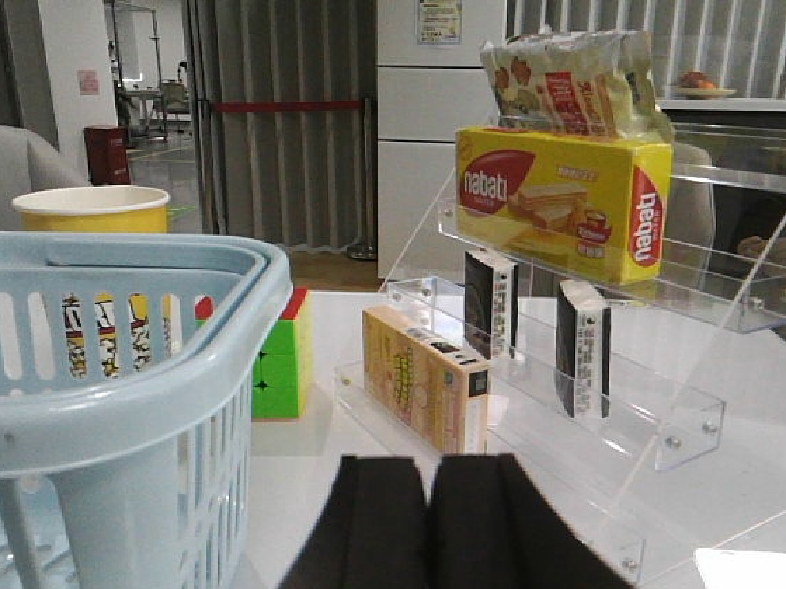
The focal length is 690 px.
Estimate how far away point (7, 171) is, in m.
1.56
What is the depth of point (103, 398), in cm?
20.5
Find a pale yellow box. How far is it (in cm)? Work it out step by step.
Pixel: (570, 202)
Endpoints: (554, 267), (565, 135)
Size in the image = √((565 − 554)² + (267 − 135)²) = 132 px
Real size ≈ 9.5 cm
Distance from the camera = focal length × real size / size in the image = 690 × 9.5 / 132 = 49.7 cm
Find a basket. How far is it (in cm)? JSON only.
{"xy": [108, 470], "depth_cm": 22.1}
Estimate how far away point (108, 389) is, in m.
0.21
